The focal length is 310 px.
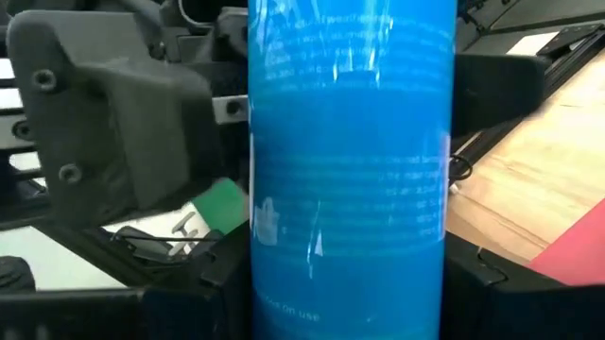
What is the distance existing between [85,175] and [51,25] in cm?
3.9

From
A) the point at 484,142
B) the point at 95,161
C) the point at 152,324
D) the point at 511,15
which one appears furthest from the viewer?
the point at 511,15

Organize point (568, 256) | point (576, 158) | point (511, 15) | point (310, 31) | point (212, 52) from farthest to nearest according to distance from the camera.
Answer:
point (511, 15) → point (576, 158) → point (568, 256) → point (212, 52) → point (310, 31)

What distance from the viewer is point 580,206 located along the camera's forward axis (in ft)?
1.03

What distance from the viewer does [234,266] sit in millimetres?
67

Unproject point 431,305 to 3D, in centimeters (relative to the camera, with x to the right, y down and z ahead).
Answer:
(2.7, 3.0, 6.7)

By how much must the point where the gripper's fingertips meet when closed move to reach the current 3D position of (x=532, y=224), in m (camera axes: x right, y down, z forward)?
(0.240, 0.042, 0.228)

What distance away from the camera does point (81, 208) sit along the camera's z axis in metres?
0.09

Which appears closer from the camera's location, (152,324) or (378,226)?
(152,324)

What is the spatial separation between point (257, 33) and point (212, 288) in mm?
53

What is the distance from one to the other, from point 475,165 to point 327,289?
1.554 ft

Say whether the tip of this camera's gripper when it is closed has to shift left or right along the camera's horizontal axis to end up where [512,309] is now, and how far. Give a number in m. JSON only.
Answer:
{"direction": "right", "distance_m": 0.025}

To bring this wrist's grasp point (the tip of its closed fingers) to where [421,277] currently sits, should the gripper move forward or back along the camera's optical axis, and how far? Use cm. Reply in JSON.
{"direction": "back", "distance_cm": 4.5}

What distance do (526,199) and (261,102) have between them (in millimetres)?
406

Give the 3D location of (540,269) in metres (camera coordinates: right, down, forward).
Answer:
(0.192, 0.082, 0.251)

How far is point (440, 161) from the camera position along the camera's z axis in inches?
2.56

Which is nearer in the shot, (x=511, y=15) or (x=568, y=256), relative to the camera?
(x=568, y=256)

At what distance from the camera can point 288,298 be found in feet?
0.21

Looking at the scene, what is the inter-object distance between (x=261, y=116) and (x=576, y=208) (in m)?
0.39

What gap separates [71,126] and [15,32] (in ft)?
0.08

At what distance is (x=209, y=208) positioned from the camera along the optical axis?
2.89 meters

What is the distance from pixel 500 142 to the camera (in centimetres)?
45.8

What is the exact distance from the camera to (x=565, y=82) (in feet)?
1.48

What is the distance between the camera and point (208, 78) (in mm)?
118

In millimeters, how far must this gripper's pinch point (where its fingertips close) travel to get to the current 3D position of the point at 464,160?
433

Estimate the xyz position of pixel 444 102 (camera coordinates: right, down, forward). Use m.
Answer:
(0.029, -0.014, 0.064)
